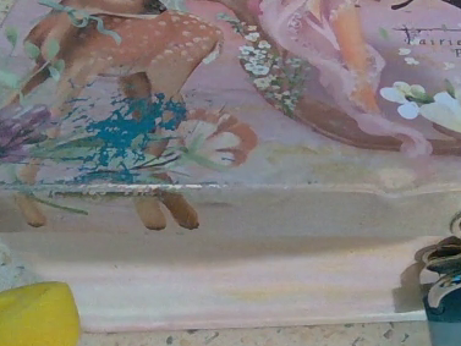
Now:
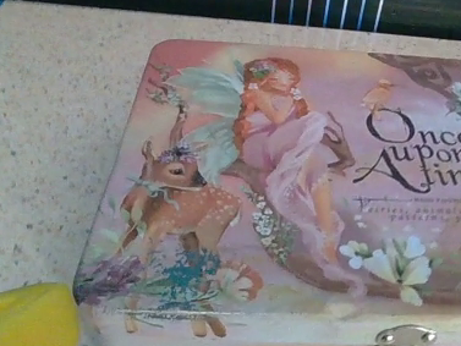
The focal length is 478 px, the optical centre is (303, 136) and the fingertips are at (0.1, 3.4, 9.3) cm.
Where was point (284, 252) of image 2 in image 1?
[291, 97]
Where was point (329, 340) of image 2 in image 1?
[376, 227]
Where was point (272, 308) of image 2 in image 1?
[274, 177]
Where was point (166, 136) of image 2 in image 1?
out of view
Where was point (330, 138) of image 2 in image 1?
out of view
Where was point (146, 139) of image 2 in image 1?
out of view
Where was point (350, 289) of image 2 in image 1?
[404, 146]
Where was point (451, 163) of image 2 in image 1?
out of view
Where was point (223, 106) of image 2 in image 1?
out of view
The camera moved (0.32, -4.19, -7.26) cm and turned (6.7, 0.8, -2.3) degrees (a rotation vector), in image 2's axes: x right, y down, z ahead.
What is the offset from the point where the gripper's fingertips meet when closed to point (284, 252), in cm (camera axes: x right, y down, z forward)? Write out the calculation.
Same point in image 1: (291, 97)
Lens distortion: small
With the camera's turn undone = (291, 97) rotated by (-6.7, -0.8, 2.3) degrees = (285, 152)
Parallax in y = 152 - 252 = -100 px
Pixels from centre = 152 - 136 = 16 px
Depth = (focal length · move down - pixels from centre · move ahead) / parallax = (478 · (-4.19) - 16 · (-7.26)) / (-100) = (-2002.82 - (-116.16)) / (-100) = -1886.66 / (-100) = 18.9 cm
Right of the camera = (x - centre x) · depth / focal length = (284 - 303) · 18.9 / 478 = -0.8 cm
Down from the camera = (y - centre y) · depth / focal length = (252 - 136) · 18.9 / 478 = 4.6 cm
Offset = (right, down, depth) - fingertips = (-0.8, 4.6, 18.9) - (0.1, 3.4, 9.3) = (-0.9, 1.2, 9.6) cm
Between the fingers? no
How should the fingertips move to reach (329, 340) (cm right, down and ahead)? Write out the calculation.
Same point in image 1: (376, 227)
Lens distortion: small
With the camera's turn undone = (376, 227) rotated by (-6.7, -0.8, 2.3) degrees = (366, 289)
Parallax in y = 289 - 340 = -51 px
Pixels from centre = 289 - 136 = 153 px
Depth = (focal length · move down - pixels from centre · move ahead) / parallax = (478 · (-4.19) - 153 · (-7.26)) / (-51) = (-2002.82 - (-1110.78)) / (-51) = -892.04 / (-51) = 17.5 cm
Right of the camera = (x - centre x) · depth / focal length = (329 - 303) · 17.5 / 478 = 1.0 cm
Down from the camera = (y - centre y) · depth / focal length = (340 - 136) · 17.5 / 478 = 7.5 cm
Offset = (right, down, depth) - fingertips = (1.0, 7.5, 17.5) - (0.1, 3.4, 9.3) = (0.9, 4.1, 8.2) cm
Between the fingers? no
